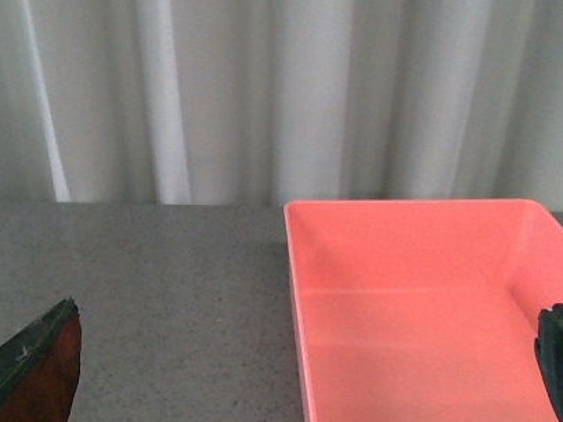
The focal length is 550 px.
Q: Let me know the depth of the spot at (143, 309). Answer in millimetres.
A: The spot at (143, 309) sits about 533 millimetres away.
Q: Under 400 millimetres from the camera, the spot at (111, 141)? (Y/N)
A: N.
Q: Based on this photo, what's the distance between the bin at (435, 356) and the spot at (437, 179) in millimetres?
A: About 265 millimetres apart.
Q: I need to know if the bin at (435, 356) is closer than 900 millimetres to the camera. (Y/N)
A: Y.
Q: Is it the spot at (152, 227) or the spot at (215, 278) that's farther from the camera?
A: That's the spot at (152, 227).
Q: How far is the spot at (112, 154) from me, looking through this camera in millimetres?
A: About 700 millimetres from the camera.
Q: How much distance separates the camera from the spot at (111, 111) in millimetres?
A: Close to 669 millimetres.
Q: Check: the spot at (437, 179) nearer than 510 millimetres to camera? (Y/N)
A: N.
